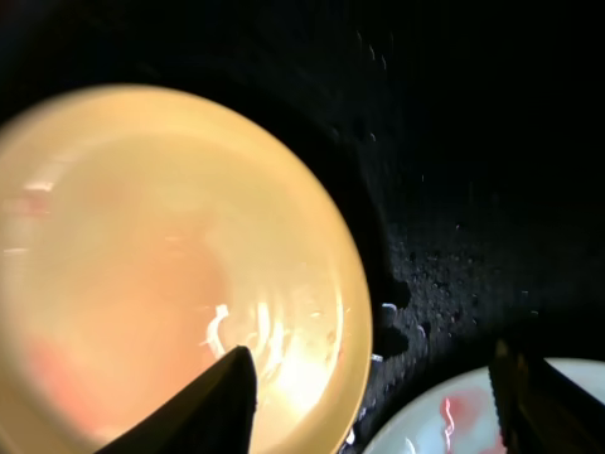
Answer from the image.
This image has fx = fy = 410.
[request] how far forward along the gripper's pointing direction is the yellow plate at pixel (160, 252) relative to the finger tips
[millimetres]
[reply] About 95 millimetres
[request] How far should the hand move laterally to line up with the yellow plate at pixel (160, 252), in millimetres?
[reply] Left by 95 millimetres
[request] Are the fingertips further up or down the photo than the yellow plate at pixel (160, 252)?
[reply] Down
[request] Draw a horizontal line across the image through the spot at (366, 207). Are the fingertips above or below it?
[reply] Below
